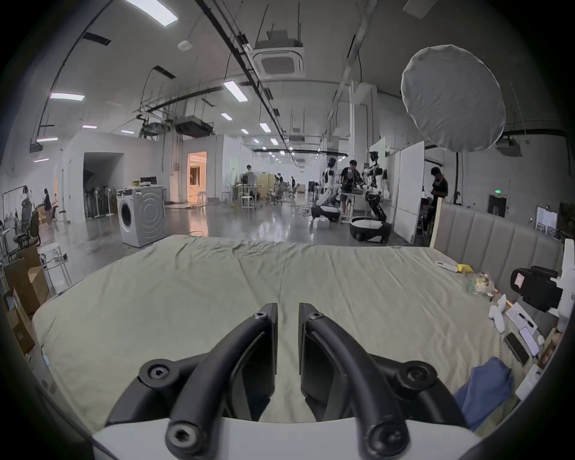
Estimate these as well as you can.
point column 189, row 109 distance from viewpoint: 5.1 meters
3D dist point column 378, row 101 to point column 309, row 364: 8.0 meters
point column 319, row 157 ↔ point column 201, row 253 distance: 7.0 meters
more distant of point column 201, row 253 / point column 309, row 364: point column 201, row 253
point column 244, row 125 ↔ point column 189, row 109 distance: 2.6 meters
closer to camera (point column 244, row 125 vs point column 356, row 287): point column 356, row 287
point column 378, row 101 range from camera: 4.9 meters
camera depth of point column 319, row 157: 6.8 meters
